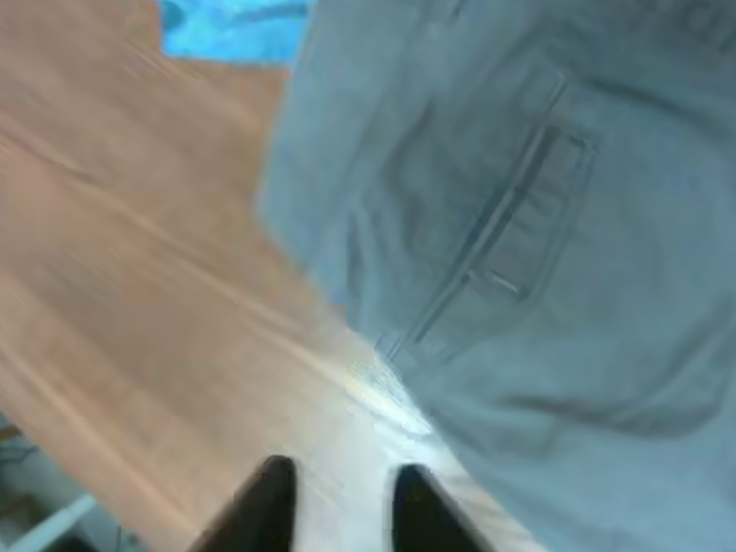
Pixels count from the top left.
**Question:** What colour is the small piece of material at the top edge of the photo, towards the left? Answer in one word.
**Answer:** Blue

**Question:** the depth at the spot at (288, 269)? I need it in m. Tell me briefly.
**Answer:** I'd say 0.322 meters.

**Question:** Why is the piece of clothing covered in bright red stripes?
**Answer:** It isn't striped; the clothing is a plain greyish colour.

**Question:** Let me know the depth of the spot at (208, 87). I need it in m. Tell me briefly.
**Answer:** Around 0.309 meters.

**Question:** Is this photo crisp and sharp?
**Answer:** No, the photo looks rather blurry and soft.

